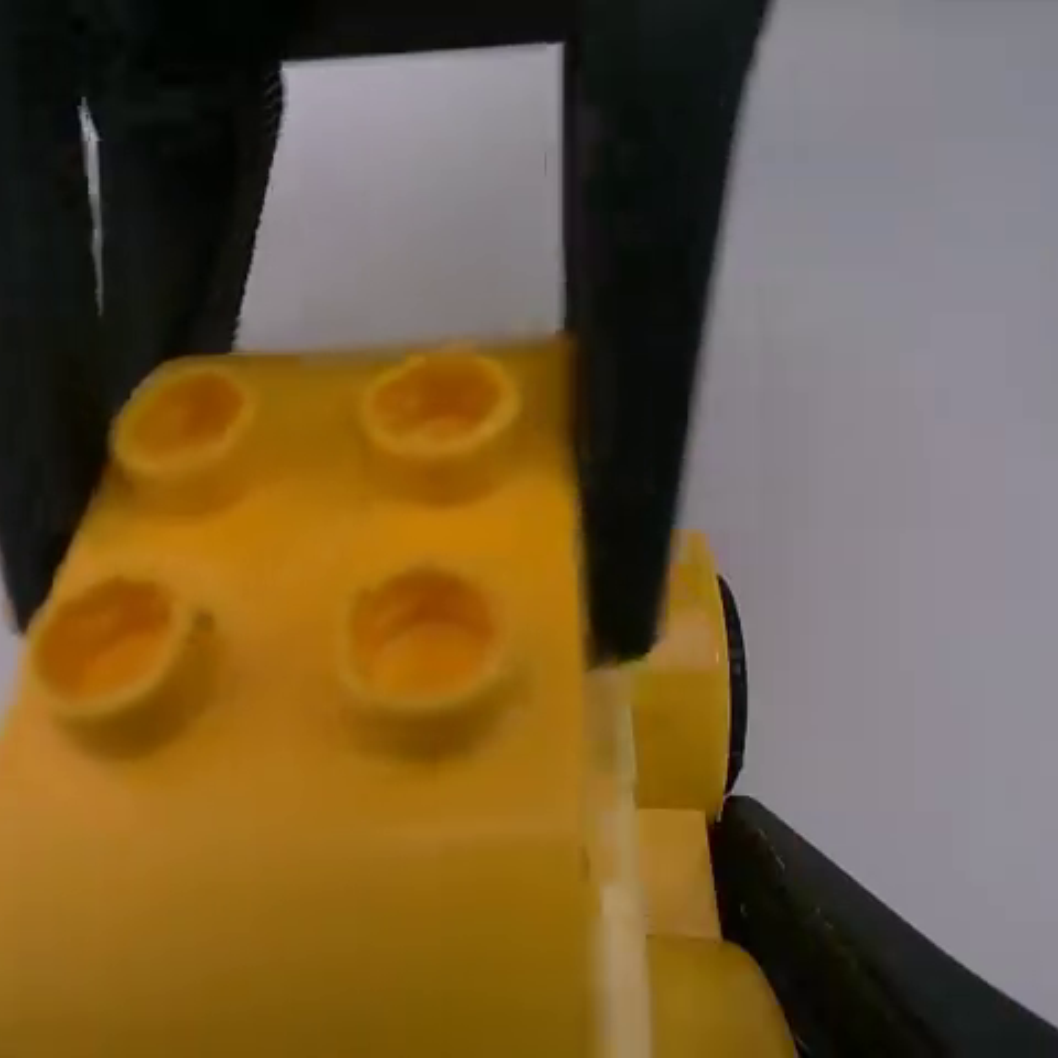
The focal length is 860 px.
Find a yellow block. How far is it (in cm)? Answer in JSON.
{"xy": [276, 821], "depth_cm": 4.2}
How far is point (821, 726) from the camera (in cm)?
11.4
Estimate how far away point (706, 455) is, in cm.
14.7
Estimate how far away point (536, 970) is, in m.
0.038
